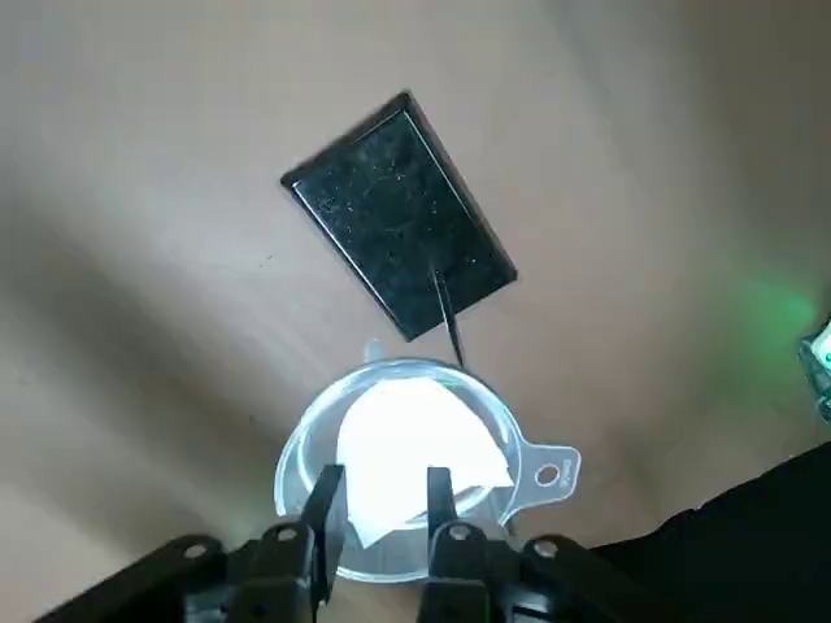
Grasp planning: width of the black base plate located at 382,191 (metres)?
Roughly 0.130 metres
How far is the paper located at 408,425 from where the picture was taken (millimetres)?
Roughly 166 millimetres
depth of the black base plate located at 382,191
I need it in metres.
Roughly 0.448 metres
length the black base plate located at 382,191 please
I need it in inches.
Roughly 7.9 inches
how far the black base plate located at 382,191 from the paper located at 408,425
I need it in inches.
Roughly 12.5 inches
